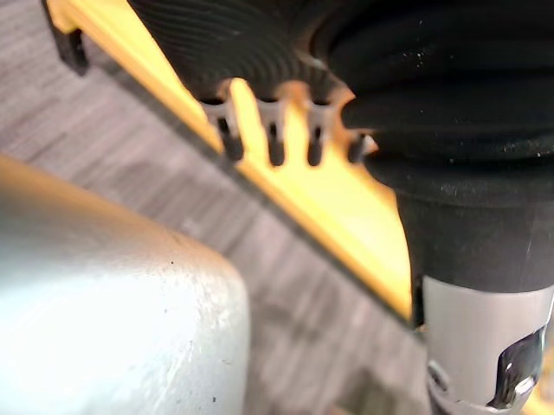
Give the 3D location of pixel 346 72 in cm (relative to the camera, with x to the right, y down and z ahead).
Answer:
(1.4, -3.4, 6.1)

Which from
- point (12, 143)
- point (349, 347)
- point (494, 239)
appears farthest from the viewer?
point (349, 347)

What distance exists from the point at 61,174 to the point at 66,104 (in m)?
0.14

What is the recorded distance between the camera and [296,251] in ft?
2.15

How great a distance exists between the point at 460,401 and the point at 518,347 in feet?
0.12

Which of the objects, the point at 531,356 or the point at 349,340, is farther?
the point at 349,340

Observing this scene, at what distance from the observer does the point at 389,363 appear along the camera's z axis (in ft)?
2.35

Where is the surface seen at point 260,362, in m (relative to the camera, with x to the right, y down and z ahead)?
(-0.054, 0.308, 0.554)

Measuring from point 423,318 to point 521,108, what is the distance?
6.8cm

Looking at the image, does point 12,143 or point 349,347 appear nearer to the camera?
point 12,143

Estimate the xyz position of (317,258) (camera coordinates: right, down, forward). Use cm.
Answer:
(8.2, 11.0, 67.8)

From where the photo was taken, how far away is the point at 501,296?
0.06 meters

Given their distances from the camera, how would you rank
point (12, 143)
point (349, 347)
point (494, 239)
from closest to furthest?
point (494, 239) < point (12, 143) < point (349, 347)

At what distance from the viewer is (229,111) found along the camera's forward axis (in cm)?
12.4

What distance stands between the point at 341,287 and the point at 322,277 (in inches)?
2.53

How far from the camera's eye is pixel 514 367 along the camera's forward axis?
0.07 m

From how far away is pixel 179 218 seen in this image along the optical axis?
0.55m

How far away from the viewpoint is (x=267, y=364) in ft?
1.84

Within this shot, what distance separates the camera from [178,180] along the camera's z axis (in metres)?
0.56

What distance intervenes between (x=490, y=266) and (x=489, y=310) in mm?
13

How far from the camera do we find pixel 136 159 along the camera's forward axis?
537 mm

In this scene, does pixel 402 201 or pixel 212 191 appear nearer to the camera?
pixel 402 201

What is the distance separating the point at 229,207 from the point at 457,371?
554 millimetres
